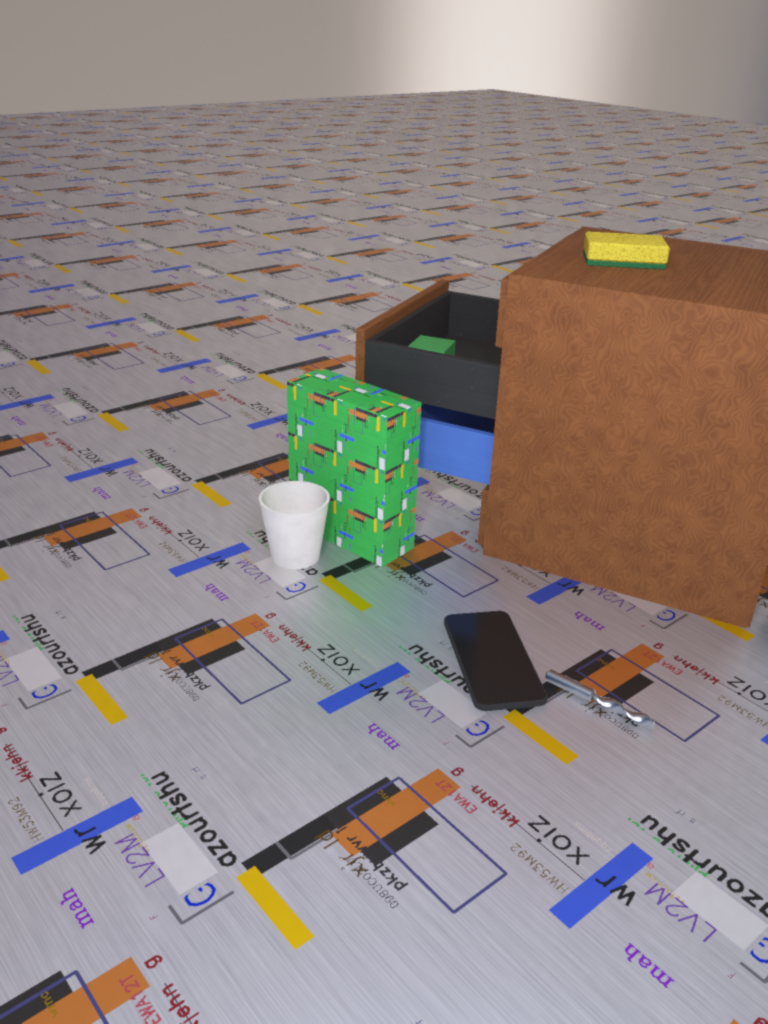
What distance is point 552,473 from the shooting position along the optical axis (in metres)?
1.079

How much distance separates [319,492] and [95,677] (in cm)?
34.8

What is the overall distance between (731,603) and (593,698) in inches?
9.11

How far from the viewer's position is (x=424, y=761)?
85.6 centimetres

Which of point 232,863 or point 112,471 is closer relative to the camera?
point 232,863

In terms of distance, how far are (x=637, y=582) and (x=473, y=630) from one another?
0.216m

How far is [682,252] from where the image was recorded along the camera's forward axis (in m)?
1.108

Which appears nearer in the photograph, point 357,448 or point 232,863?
point 232,863

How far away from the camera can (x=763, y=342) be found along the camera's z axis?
91.2 cm

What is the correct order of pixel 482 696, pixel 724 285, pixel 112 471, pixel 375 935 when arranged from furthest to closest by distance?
pixel 112 471 → pixel 724 285 → pixel 482 696 → pixel 375 935

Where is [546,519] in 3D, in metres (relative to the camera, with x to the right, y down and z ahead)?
(0.193, 0.009, 1.109)

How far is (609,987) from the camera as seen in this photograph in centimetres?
66.7

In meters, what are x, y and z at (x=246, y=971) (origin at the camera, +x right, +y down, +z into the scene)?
(-0.099, 0.330, 0.669)

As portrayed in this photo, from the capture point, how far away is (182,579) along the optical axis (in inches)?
43.52

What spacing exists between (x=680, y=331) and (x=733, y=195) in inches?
109.33

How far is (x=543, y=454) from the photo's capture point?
1074 millimetres

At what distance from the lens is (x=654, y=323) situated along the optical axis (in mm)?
952
